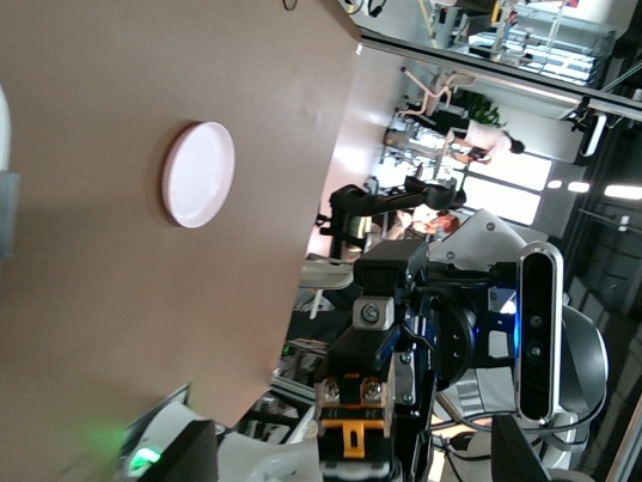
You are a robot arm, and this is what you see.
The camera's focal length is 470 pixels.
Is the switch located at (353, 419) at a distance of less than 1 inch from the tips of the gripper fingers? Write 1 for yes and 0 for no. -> 0
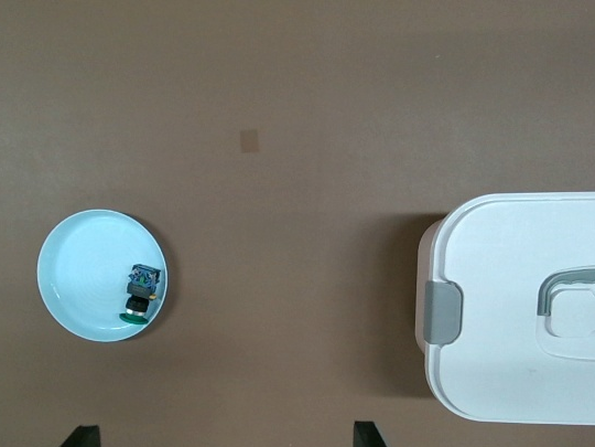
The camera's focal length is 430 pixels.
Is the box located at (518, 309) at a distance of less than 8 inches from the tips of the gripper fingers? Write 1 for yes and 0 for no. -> 0
